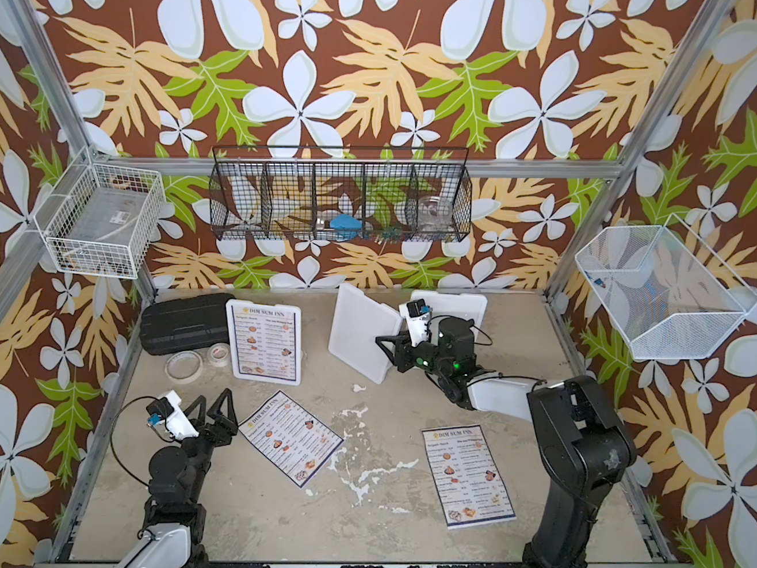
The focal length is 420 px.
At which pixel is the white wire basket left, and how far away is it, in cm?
(100, 219), 86.3 cm
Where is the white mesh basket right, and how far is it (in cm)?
(665, 294), 84.1 cm
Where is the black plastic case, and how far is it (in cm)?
(169, 326), 106.8 cm
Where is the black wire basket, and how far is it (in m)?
(267, 192), 0.985 m
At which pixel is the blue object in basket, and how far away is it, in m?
(345, 226), 0.958 m
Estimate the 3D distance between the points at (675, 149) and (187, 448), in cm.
109.2
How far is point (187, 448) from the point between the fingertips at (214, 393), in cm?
12.8
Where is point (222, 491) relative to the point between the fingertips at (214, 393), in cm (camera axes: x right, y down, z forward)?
-0.2, 21.7, 6.5
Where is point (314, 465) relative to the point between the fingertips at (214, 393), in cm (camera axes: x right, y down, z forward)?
19.3, 16.8, 8.2
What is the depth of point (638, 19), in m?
0.753
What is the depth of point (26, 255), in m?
0.715
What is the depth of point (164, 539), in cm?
58.4
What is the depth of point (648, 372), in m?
0.892
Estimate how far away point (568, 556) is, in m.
0.621
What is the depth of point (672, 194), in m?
0.834
